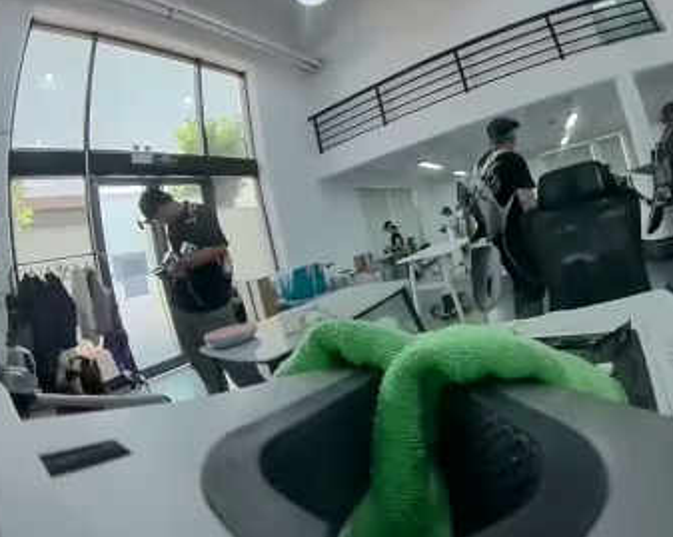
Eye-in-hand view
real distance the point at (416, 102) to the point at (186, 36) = 3.7 m
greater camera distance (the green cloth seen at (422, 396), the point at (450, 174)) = the point at (450, 174)
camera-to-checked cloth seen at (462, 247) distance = no checked cloth in view
